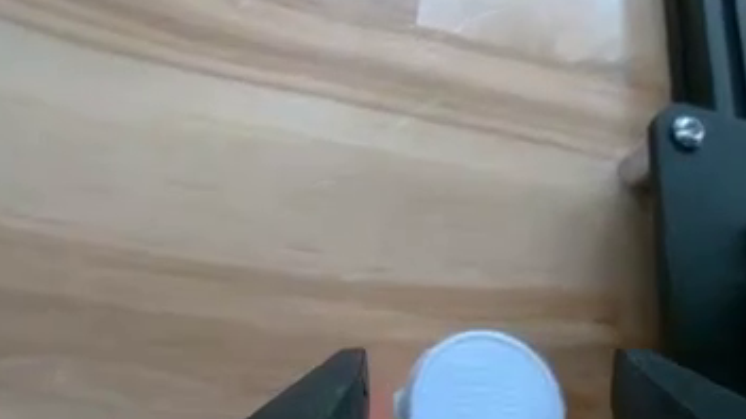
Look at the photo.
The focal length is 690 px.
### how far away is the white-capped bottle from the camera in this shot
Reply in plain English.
I'd estimate 10.9 cm.

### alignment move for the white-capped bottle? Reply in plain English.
Approximately 0.3 cm to the left and 0.6 cm down.

